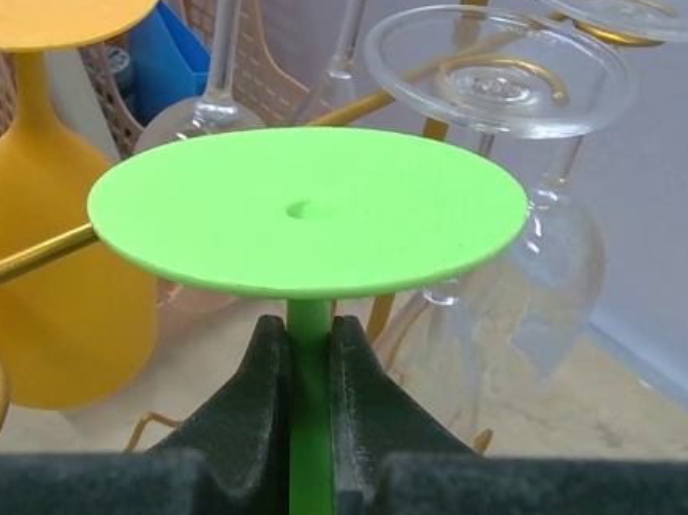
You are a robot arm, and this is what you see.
From the camera, how far is the spot at pixel (141, 51) in centimeters? 51.8cm
16cm — is the spot at pixel (328, 209) closer than that to the camera? Yes
The spot at pixel (459, 266) is how far from the camera in centimeters? 9.9cm
From this vantage point, how far off is the spot at pixel (430, 373) in centimeters? 26.5cm
How far is the spot at pixel (521, 124) from where the picture was taken in centimeters? 16.9cm
